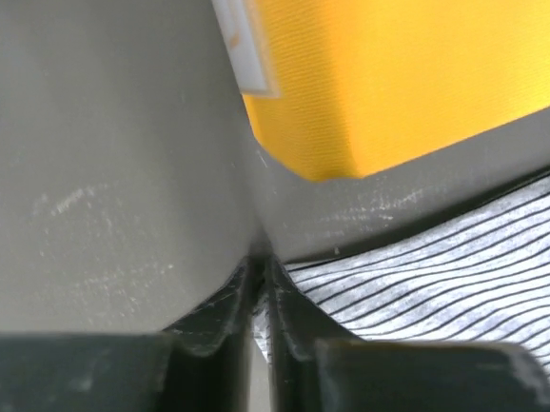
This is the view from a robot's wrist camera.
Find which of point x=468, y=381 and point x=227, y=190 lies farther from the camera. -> point x=227, y=190
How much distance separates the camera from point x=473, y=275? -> 15.6 cm
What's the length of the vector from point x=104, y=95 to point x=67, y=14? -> 2.6 cm
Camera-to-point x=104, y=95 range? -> 12.7 cm
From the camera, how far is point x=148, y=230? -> 14.5 cm
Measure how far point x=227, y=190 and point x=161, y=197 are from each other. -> 2.5 cm
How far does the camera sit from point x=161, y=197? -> 14.1 cm
